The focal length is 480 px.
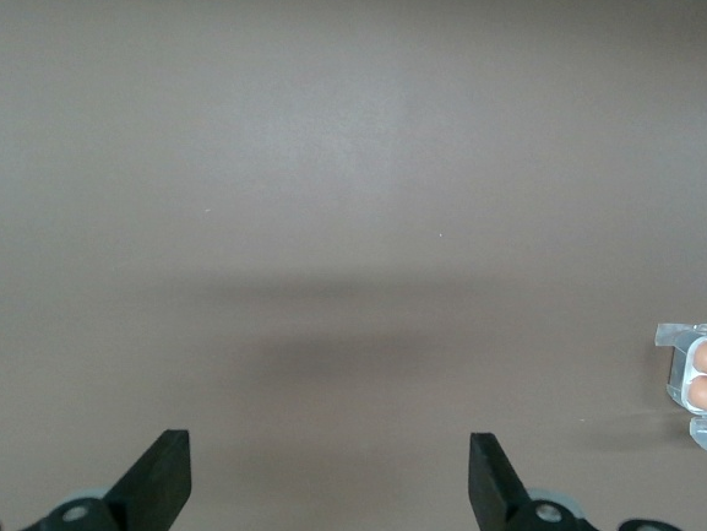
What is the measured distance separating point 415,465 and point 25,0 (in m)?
0.702

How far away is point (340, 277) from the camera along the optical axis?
570mm

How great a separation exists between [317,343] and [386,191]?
201 millimetres

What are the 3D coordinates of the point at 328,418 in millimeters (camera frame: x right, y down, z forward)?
(-31, 191, 595)

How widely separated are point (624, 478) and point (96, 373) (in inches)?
27.19

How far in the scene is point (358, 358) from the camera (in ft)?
1.920

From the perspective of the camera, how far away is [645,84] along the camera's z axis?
0.551m

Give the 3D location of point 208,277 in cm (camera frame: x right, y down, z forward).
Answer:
(-17.1, 1.4, 56.5)

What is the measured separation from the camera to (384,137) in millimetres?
549

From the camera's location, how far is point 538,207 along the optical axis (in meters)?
0.568

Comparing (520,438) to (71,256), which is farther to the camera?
(520,438)

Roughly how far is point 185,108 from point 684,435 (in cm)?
75.0

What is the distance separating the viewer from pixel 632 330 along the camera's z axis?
594mm

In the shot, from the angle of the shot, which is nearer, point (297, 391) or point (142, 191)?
point (142, 191)

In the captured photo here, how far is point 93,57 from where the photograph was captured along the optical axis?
0.525 meters

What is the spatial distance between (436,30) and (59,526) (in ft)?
1.846

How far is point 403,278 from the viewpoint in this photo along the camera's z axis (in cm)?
57.4

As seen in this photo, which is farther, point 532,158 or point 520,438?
point 520,438

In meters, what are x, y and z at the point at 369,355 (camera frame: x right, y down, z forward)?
(0.020, 0.110, 0.585)

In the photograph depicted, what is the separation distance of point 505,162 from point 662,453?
17.35 inches

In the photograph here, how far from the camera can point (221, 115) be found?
0.539 meters
